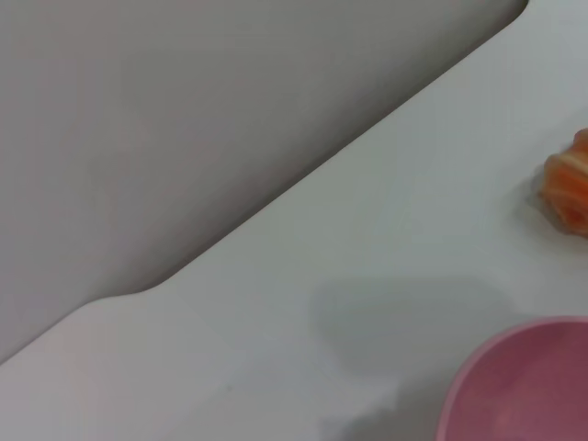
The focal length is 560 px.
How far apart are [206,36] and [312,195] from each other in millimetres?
130

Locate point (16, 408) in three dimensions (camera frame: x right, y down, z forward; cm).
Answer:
(-17.3, 11.9, 36.0)

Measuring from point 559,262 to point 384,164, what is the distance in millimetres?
122

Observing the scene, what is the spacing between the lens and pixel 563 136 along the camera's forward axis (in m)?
0.346

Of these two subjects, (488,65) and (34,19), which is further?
(488,65)

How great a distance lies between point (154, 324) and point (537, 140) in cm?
26.8

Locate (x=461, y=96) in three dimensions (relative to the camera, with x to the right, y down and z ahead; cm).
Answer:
(11.8, -8.6, 38.2)

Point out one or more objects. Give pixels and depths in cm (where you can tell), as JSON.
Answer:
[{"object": "bowl", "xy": [523, 385]}, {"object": "bread", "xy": [571, 188], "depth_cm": 30.0}]

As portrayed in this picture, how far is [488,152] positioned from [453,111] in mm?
40

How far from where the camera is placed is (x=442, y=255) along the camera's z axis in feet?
1.086

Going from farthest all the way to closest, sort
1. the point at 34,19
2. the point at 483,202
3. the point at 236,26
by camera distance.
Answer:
the point at 483,202 > the point at 236,26 > the point at 34,19

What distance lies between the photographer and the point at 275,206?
38.1 cm

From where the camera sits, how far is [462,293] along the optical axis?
1.040 feet

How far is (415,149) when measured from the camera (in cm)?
37.2

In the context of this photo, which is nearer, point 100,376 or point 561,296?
point 561,296

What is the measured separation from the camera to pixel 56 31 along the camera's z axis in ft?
0.807

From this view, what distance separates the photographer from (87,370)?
0.360 m

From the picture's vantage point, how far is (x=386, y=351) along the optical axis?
12.34 inches
